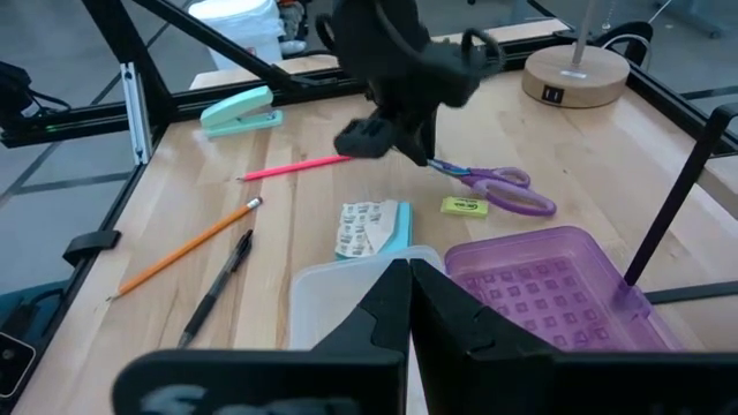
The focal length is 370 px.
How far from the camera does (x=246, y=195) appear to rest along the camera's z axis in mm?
467

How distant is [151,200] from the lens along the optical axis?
0.48m

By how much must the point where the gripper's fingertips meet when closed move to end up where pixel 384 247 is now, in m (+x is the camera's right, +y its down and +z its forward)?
(0.003, 0.019, 0.261)

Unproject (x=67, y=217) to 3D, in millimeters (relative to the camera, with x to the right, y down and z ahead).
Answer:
(-1445, 37, 1757)

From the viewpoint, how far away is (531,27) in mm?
700

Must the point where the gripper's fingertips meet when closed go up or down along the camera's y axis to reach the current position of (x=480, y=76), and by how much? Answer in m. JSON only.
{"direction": "up", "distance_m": 0.129}

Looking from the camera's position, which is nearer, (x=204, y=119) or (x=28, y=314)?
(x=28, y=314)

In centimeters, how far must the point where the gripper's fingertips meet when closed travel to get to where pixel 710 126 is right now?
20.7

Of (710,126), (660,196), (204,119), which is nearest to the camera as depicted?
(710,126)

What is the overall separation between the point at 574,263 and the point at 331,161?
1.002 feet

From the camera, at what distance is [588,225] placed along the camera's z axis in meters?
0.37

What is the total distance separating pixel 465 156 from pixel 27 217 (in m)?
2.22

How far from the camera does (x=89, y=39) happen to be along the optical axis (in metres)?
3.41

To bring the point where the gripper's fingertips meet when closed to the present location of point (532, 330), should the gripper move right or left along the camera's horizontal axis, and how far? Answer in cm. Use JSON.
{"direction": "right", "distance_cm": 12.0}

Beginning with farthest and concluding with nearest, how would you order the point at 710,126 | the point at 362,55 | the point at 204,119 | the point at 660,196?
the point at 204,119
the point at 660,196
the point at 362,55
the point at 710,126

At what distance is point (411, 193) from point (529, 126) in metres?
0.20

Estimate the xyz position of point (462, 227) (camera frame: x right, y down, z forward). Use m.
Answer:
(0.096, 0.019, 0.390)

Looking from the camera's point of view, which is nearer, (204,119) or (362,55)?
(362,55)

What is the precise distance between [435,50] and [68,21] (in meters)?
5.08

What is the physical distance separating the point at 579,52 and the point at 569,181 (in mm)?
228

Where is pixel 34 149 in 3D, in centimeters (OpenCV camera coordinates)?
(-206.4, -36.9, 226.1)

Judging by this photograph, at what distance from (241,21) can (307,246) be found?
72.79 inches

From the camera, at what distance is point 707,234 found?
0.35 m

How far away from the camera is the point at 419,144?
376 mm

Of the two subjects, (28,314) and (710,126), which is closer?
(710,126)

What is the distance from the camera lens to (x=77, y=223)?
5.623 ft

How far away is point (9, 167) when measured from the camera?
7.021 feet
